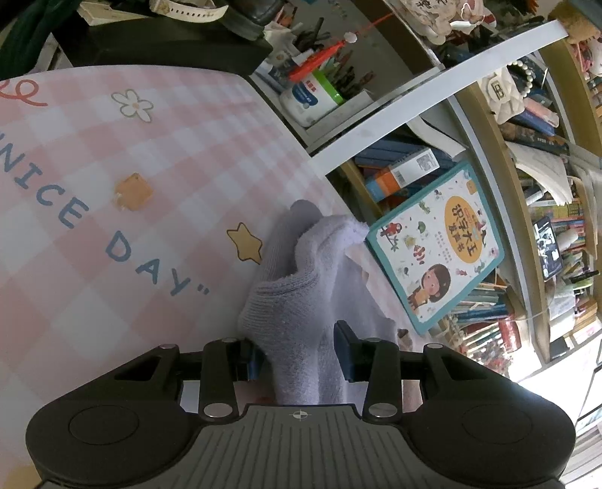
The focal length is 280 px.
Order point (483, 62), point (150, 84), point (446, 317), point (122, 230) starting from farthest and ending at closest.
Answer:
point (446, 317), point (483, 62), point (150, 84), point (122, 230)

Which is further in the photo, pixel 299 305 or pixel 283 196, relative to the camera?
pixel 283 196

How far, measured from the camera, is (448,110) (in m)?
0.54

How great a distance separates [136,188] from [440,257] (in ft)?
1.66

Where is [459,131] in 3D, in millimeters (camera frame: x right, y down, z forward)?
(380, -309, 550)

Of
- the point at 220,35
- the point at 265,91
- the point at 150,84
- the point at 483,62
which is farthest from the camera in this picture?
the point at 265,91

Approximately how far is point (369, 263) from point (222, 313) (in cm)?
32.2

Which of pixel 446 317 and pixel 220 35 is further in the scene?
pixel 446 317

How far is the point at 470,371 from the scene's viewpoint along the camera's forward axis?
0.07m

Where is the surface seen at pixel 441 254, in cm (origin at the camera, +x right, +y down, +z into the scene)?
(26.8, -1.0, 49.1)

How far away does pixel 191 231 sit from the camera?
16.0 centimetres

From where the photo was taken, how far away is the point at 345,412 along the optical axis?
2.34 inches

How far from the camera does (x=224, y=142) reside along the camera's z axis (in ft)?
0.80

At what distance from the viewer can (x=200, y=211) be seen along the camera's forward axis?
17.5 cm

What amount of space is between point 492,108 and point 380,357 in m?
0.52

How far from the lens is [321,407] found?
6.2 cm

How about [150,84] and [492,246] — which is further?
[492,246]

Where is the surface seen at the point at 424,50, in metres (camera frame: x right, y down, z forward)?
(0.227, -0.387, 0.375)

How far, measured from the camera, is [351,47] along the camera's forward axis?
1.829ft

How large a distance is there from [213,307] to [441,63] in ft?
1.76

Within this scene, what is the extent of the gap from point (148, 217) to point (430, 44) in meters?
0.54

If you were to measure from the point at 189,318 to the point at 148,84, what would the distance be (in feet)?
0.66

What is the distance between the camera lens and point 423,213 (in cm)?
47.3
